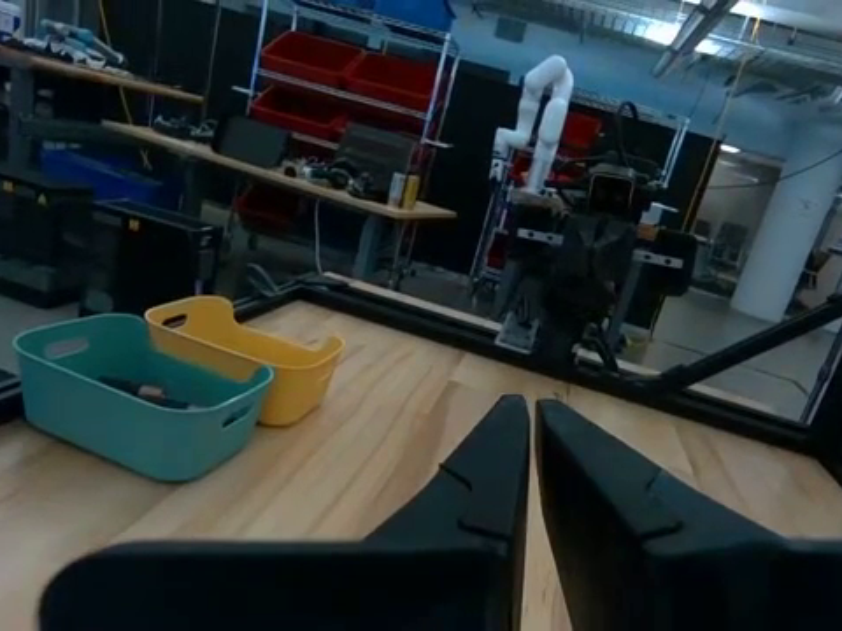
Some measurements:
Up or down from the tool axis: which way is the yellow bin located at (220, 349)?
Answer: down
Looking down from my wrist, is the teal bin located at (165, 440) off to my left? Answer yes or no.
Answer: yes
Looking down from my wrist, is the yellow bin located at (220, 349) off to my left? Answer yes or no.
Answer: yes
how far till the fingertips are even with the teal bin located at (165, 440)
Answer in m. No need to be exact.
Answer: 0.21 m
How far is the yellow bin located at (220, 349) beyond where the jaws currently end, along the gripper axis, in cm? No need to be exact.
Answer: 31 cm
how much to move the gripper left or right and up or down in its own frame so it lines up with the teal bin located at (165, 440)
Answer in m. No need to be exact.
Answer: left by 0.21 m, down by 0.14 m
